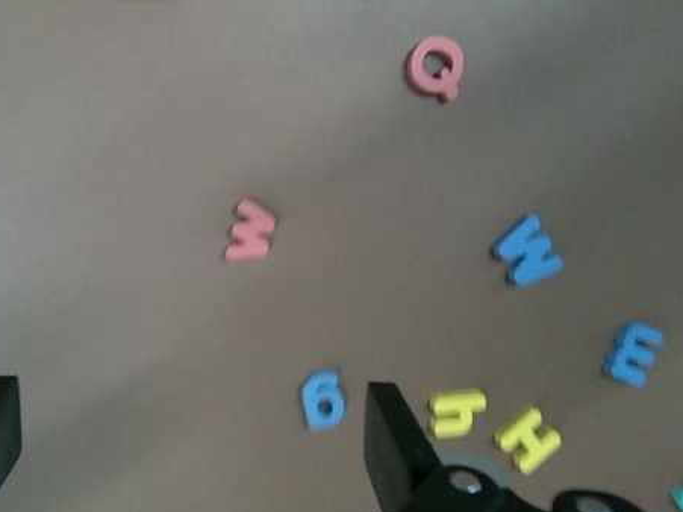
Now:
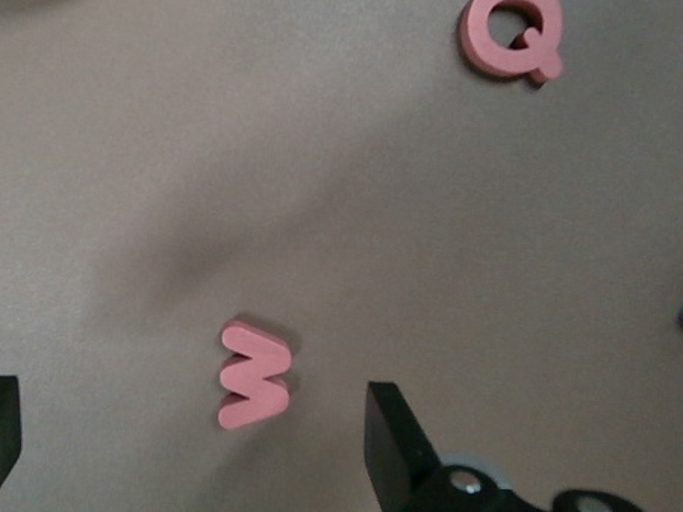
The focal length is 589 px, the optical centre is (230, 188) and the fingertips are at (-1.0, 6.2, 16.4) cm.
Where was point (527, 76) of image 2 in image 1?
[439, 95]
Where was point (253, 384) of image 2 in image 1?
[250, 238]
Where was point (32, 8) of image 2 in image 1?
out of view
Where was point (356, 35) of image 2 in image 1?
[349, 52]
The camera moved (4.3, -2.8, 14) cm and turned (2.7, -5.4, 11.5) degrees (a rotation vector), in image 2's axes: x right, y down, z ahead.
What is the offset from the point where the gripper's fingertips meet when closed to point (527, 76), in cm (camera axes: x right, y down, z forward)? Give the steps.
Same point in image 1: (439, 95)
Lens distortion: small
Corrected for the turn = (439, 95) rotated by (-2.7, 5.4, -11.5) degrees = (480, 74)
Disparity in x = 480 - 527 = -47 px
Pixels from centre = 480 - 230 = 250 px
Depth = (focal length · move right - pixels from centre · move ahead) / disparity = (589 · 4.3 - 250 · 14) / (-47) = (2532.7 - 3500) / (-47) = -967.3 / (-47) = 20.6 cm
Right of the camera = (x - centre x) · depth / focal length = (527 - 230) · 20.6 / 589 = 10.4 cm
Down from the camera = (y - centre y) · depth / focal length = (76 - 188) · 20.6 / 589 = -3.9 cm
Offset = (right, down, depth) - fingertips = (10.4, -3.9, 20.6) - (-1.0, 6.2, 16.4) = (11.4, -10.1, 4.2) cm
Would the fingertips close on that exact spot? no
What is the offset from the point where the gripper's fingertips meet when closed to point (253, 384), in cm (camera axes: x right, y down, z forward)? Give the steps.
Same point in image 1: (250, 238)
Lens distortion: small
Corrected for the turn = (250, 238) rotated by (-2.7, 5.4, -11.5) degrees = (318, 256)
Disparity in y = 256 - 384 = -128 px
Pixels from centre = 256 - 188 = 68 px
Depth = (focal length · move down - pixels from centre · move ahead) / disparity = (589 · (-2.8) - 68 · 14) / (-128) = (-1649.2 - 952) / (-128) = -2601.2 / (-128) = 20.3 cm
Right of the camera = (x - centre x) · depth / focal length = (253 - 230) · 20.3 / 589 = 0.8 cm
Down from the camera = (y - centre y) · depth / focal length = (384 - 188) · 20.3 / 589 = 6.8 cm
Offset = (right, down, depth) - fingertips = (0.8, 6.8, 20.3) - (-1.0, 6.2, 16.4) = (1.8, 0.6, 3.9) cm
Would the fingertips close on that exact spot? no
